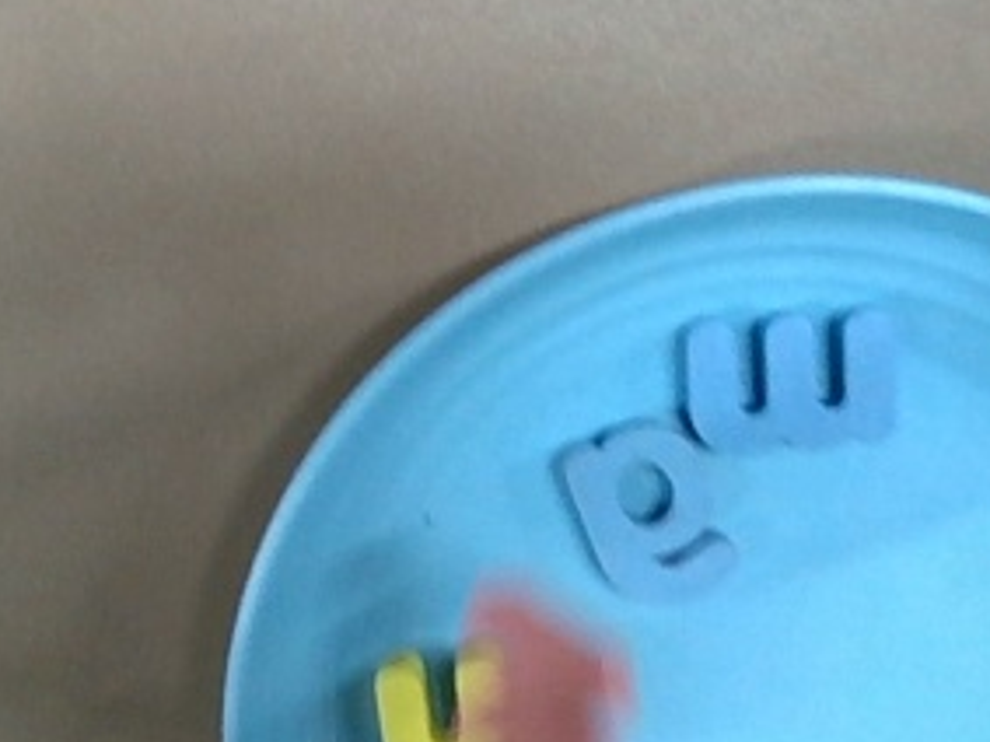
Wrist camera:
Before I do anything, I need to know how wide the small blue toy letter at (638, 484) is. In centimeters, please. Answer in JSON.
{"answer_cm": 2.3}
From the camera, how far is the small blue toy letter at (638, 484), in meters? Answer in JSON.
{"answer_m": 0.239}
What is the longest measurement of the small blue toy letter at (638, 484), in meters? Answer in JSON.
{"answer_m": 0.032}
